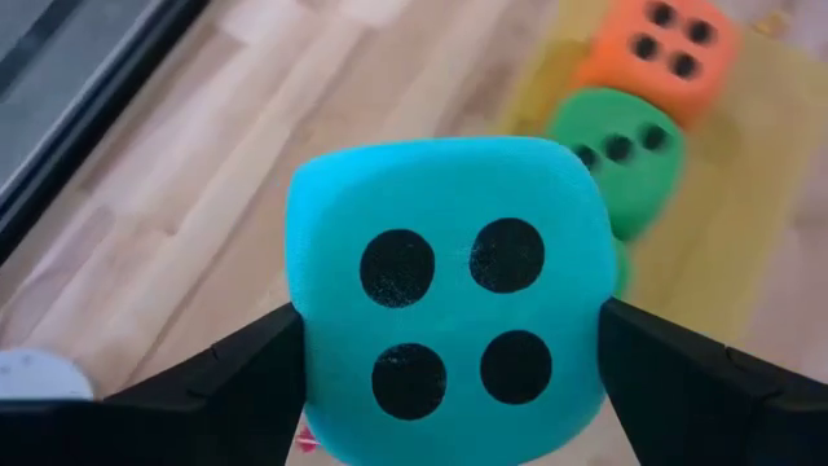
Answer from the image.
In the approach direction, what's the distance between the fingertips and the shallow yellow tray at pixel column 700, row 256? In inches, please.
7.6 inches
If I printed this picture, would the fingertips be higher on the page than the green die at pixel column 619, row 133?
no
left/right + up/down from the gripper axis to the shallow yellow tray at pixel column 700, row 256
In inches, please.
7.9 inches right; 2.6 inches down
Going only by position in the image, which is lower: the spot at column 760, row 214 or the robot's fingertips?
the robot's fingertips
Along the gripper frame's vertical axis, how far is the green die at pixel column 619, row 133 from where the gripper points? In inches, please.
1.1 inches up
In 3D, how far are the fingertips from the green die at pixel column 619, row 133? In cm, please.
18.5 centimeters
